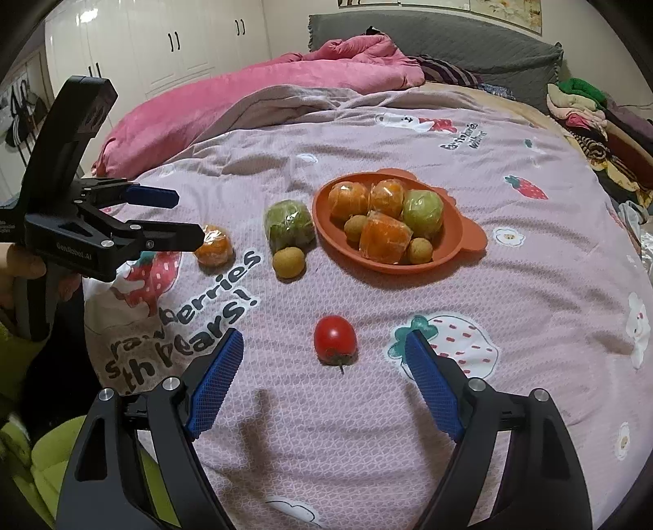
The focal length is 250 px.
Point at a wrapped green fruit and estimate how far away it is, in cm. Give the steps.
Pixel: (289, 222)
Edge pixels: (265, 231), (311, 219)
Span in pixels = √((311 - 265)² + (231 - 219)²) = 48 px
Physical span ≈ 4.0 cm
Distance = focal length · physical span / span in pixels = 250 · 4.0 / 48 = 20.8 cm
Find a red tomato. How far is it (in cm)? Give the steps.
Pixel: (335, 339)
Edge pixels: (325, 364), (346, 320)
Span in pixels = √((346 - 325)² + (364 - 320)²) = 49 px
Physical span ≈ 3.1 cm
Distance = focal length · physical span / span in pixels = 250 · 3.1 / 49 = 15.8 cm
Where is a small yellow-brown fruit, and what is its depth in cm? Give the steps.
Pixel: (289, 263)
Edge pixels: (284, 248), (294, 278)
Span in pixels = √((294 - 284)² + (278 - 248)²) = 32 px
Physical span ≈ 2.5 cm
Distance = focal length · physical span / span in pixels = 250 · 2.5 / 32 = 19.5 cm
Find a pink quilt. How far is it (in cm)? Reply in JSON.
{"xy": [286, 78], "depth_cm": 47.6}
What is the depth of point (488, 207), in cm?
22.3
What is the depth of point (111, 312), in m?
0.163
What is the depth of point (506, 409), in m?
0.058
